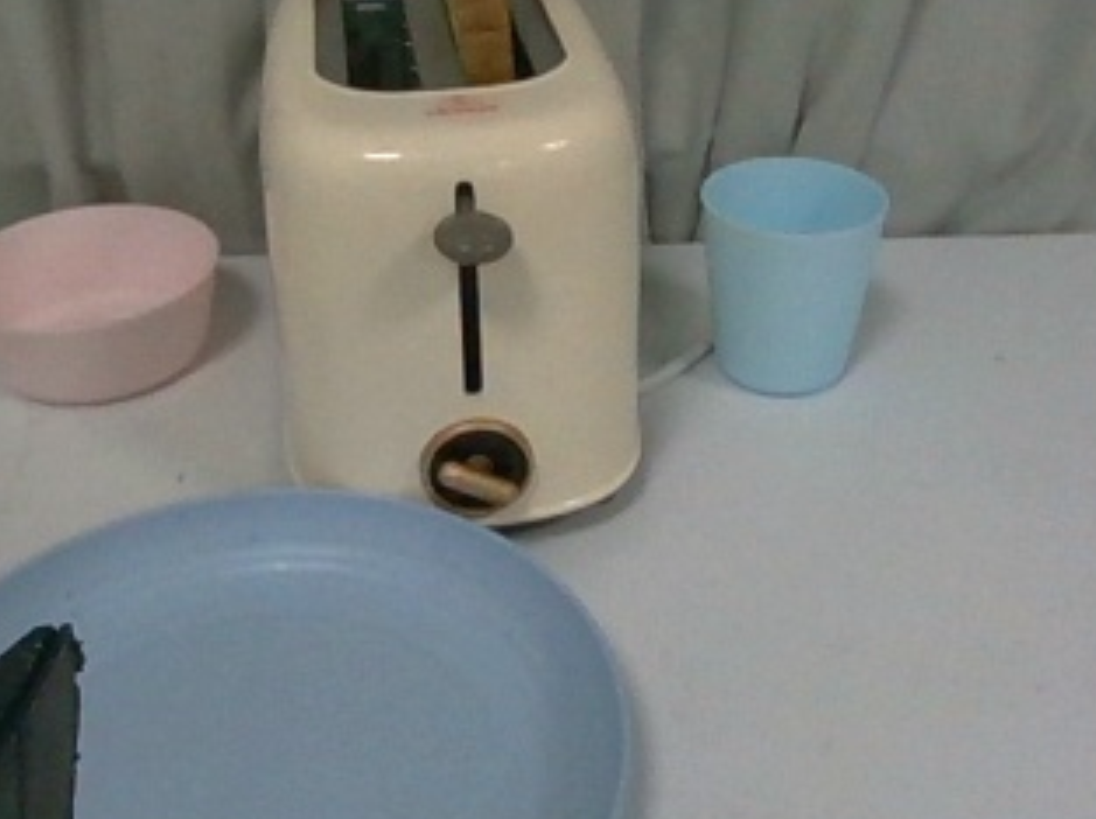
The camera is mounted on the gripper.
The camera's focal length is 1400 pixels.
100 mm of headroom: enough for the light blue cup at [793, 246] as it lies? yes
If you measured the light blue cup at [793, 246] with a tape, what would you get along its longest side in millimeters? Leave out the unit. 99
